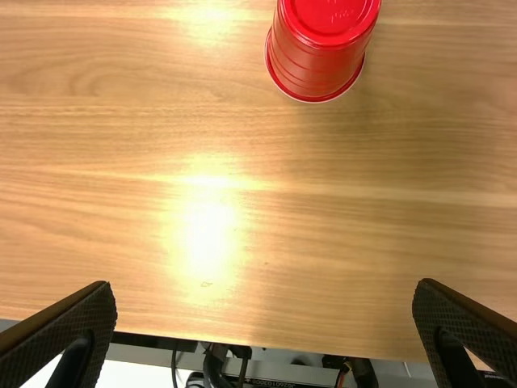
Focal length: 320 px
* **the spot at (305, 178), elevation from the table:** 0 millimetres
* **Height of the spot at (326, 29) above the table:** 110 millimetres
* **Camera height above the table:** 320 millimetres
